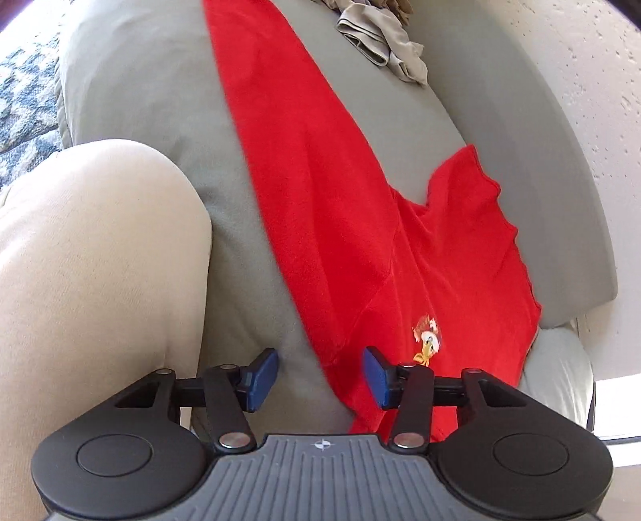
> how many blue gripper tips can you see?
two
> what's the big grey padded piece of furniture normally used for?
sitting or lounging on
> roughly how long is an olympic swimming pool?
an olympic swimming pool is 50 metres long.
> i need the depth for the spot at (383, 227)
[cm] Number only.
21.4
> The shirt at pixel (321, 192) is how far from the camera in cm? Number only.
18.7
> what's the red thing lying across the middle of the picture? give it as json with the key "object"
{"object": "red long-sleeved garment"}
